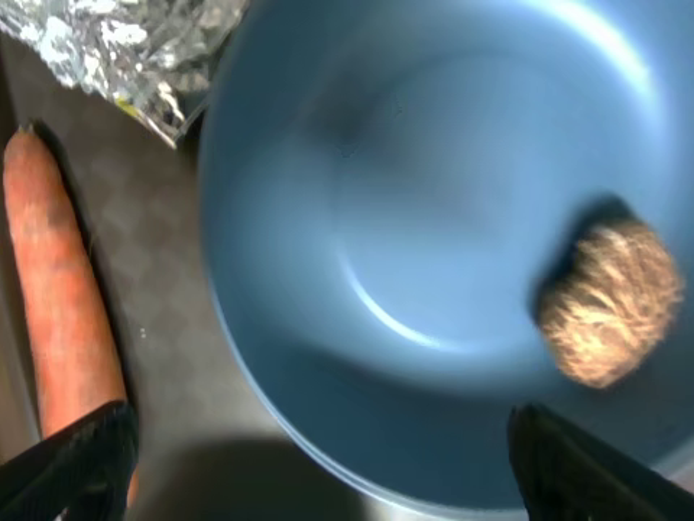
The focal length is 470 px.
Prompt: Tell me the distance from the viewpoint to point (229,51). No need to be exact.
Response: 12 cm

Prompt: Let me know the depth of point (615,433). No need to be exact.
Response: 17 cm

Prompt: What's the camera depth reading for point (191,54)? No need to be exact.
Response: 15 cm

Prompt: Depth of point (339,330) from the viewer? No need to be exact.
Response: 18 cm

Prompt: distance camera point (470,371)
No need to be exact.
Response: 20 cm

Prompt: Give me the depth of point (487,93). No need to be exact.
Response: 18 cm

